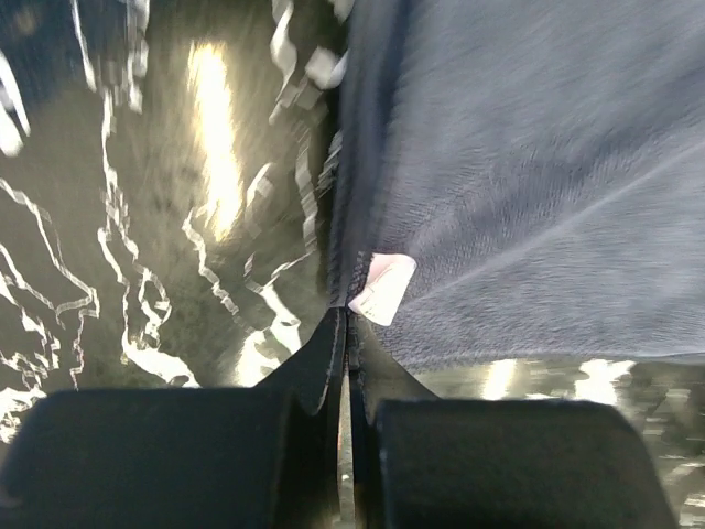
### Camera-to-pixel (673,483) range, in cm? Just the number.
28.3

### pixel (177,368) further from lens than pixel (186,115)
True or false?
true

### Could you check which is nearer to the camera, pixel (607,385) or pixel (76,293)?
pixel (76,293)

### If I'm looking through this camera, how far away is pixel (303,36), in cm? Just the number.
13.3

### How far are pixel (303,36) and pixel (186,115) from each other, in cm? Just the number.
4.7

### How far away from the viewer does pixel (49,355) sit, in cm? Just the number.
19.3

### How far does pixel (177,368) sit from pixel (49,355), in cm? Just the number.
5.7

